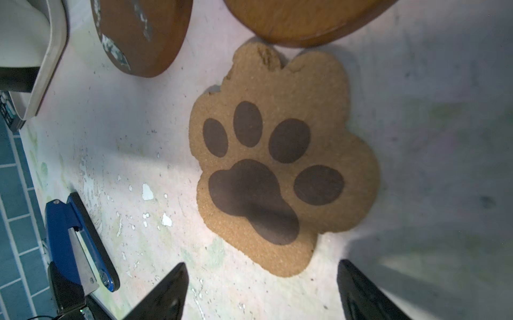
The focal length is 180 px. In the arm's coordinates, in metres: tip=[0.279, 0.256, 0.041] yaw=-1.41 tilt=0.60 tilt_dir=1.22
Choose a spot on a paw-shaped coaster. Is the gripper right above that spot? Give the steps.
Paw-shaped coaster: pixel (277, 155)
Spot straight below the gripper: (277, 247)
Gap right in the image ≈ 0.000 m
Gap up in the image ≈ 0.055 m
Image right, in the arm's axes = (cos(yaw), sin(yaw)) = (cos(-1.41), sin(-1.41)) = (0.160, -0.987)
Image up, in the arm's axes = (-sin(yaw), cos(yaw)) = (0.987, 0.160)
Move = gap right · image right + gap up · image up = 0.000 · (0.160, -0.987) + 0.055 · (0.987, 0.160) = (0.054, 0.009) m
Target = tip + move = (0.279, 0.256) + (0.054, 0.009) = (0.333, 0.265) m
Length of the move = √(0.054² + 0.009²) = 0.055 m
Lined up (within 0.02 m)? 0.055 ≥ 0.02, so no
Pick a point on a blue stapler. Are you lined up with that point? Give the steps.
Blue stapler: pixel (75, 240)
Spot straight below the gripper: (277, 247)
Gap right in the image ≈ -0.309 m
Gap up in the image ≈ -0.077 m, ignoring height (the point only appears above the landing spot because of the viewpoint)
Image right, in the arm's axes = (cos(yaw), sin(yaw)) = (cos(-1.41), sin(-1.41)) = (0.160, -0.987)
Image up, in the arm's axes = (-sin(yaw), cos(yaw)) = (0.987, 0.160)
Move = gap right · image right + gap up · image up = -0.309 · (0.160, -0.987) + (-0.077) · (0.987, 0.160) = (-0.125, 0.293) m
Target = tip + move = (0.279, 0.256) + (-0.125, 0.293) = (0.154, 0.549) m
Length of the move = √((-0.125)² + 0.293²) = 0.319 m
Lined up (within 0.02 m)? 0.319 ≥ 0.02, so no
